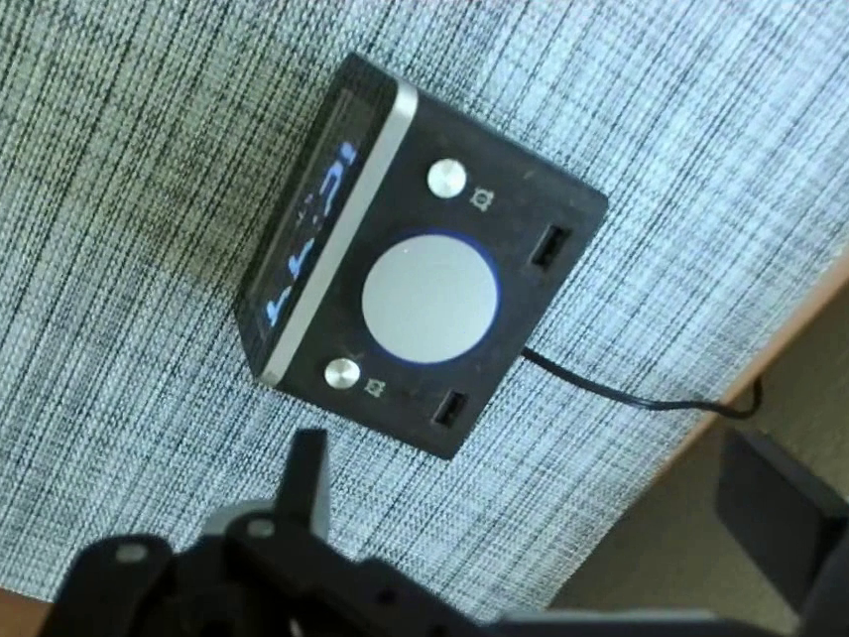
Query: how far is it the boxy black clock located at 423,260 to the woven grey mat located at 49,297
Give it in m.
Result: Roughly 0.147 metres
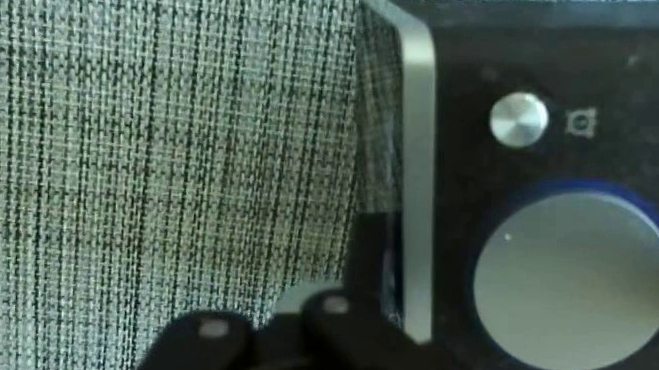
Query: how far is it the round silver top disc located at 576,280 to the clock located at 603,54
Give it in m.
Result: Roughly 0.044 metres
